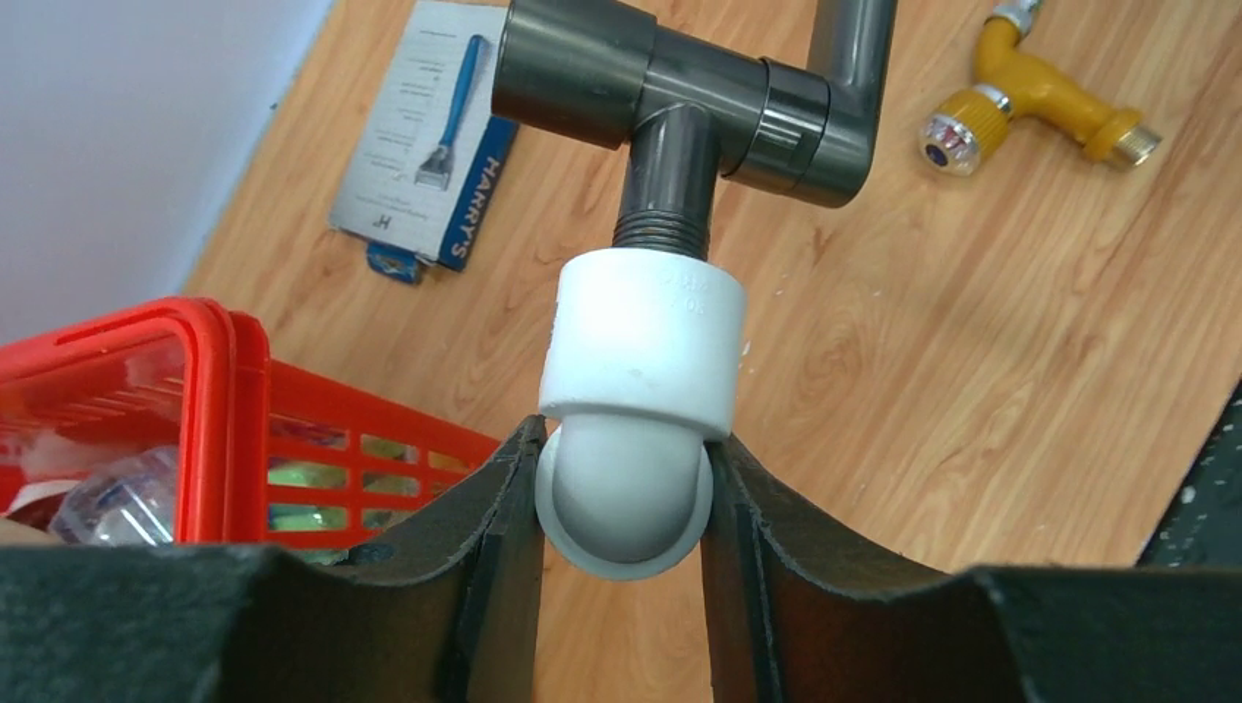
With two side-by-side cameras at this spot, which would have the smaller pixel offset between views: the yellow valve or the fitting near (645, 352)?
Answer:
the yellow valve
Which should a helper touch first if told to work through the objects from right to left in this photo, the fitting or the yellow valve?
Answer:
the yellow valve
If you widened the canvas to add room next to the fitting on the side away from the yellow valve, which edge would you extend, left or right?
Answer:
left
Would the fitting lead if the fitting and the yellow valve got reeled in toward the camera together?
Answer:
yes
